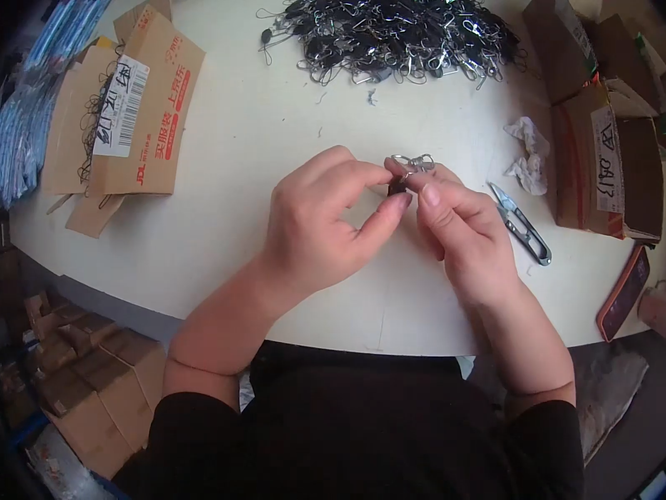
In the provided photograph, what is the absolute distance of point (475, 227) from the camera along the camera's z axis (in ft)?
0.486

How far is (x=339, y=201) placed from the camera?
0.146 m

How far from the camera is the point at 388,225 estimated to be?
0.555ft

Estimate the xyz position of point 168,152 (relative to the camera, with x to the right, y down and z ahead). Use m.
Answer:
(-0.200, -0.118, 0.247)

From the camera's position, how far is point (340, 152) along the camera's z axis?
0.510 feet

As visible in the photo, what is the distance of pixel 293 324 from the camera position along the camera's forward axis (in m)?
0.286

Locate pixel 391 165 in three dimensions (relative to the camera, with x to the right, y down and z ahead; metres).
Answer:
(0.041, -0.060, 0.172)

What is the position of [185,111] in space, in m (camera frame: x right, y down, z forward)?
(-0.190, -0.175, 0.252)

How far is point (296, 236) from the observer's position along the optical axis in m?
0.151

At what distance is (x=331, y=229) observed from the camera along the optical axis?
0.152 m

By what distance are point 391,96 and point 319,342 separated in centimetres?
28.2

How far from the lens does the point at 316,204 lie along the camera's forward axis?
140 millimetres

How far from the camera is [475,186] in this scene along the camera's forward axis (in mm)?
231
